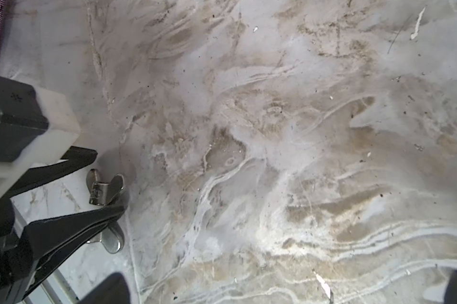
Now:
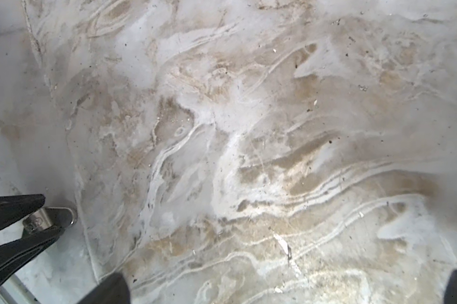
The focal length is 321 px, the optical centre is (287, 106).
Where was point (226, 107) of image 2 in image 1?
[278, 145]
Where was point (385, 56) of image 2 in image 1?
[444, 120]
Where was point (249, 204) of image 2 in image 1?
[294, 243]
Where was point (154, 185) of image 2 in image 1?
[201, 209]
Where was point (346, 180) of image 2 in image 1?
[395, 235]
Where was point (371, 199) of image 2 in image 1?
[419, 258]
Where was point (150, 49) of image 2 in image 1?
[207, 78]
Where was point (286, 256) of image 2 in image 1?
[328, 300]
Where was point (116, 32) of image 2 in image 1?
[175, 57]
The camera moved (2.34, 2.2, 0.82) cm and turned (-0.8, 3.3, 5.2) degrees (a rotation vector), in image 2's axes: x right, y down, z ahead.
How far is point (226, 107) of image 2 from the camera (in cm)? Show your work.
In image 1: (278, 145)
Lens distortion: small
With the camera's turn undone = (278, 145) rotated by (0.8, -3.3, -5.2) degrees = (263, 142)
Disparity in x = 263 - 226 = 37 px
Pixels from centre = 263 - 287 = -24 px
Depth = (focal length · move right - pixels from centre · move ahead) / disparity = (321 · 2.34 - (-24) · 0.82) / 37 = (751.14 - (-19.68)) / 37 = 770.82 / 37 = 20.8 cm
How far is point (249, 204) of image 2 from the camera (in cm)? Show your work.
In image 1: (294, 243)
Lens distortion: small, but non-square pixels can throw off triangulation
Estimated depth ≈ 19.6 cm
